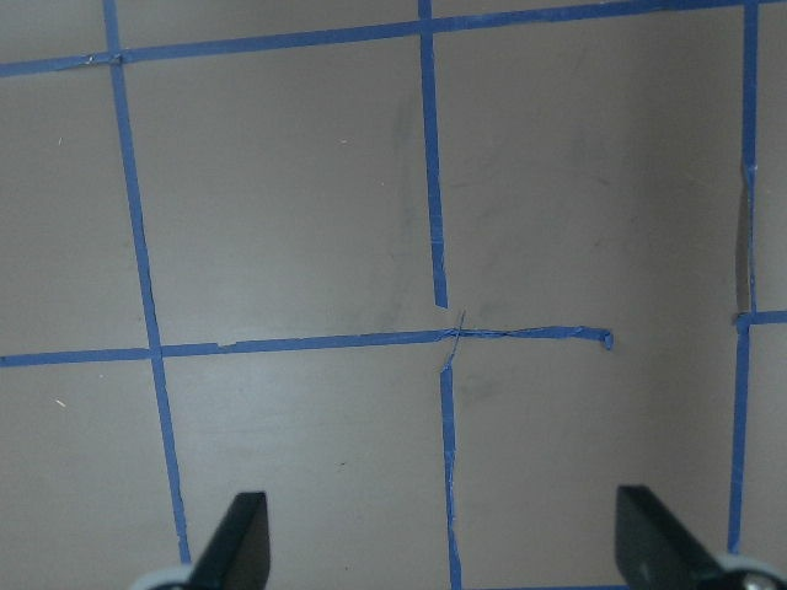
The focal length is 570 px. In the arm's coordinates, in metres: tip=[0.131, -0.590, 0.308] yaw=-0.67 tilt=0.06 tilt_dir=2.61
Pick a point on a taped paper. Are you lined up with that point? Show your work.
Taped paper: pixel (444, 332)
Where the gripper would land: (434, 325)
Offset right in the image ≈ 0.009 m
Offset up in the image ≈ -0.006 m
Image right, in the arm's axes = (cos(yaw), sin(yaw)) = (cos(-0.67), sin(-0.67)) = (0.784, -0.621)
Image up, in the arm's axes = (-sin(yaw), cos(yaw)) = (0.621, 0.784)
Move = offset right · image right + offset up · image up = 0.009 · (0.784, -0.621) + (-0.006) · (0.621, 0.784) = (0.003, -0.010) m
Target = tip + move = (0.131, -0.590) + (0.003, -0.010) = (0.134, -0.600) m
Distance to move = √(0.003² + (-0.010)²) = 0.010 m
Lined up (within 0.02 m)? 0.010 < 0.02, so yes
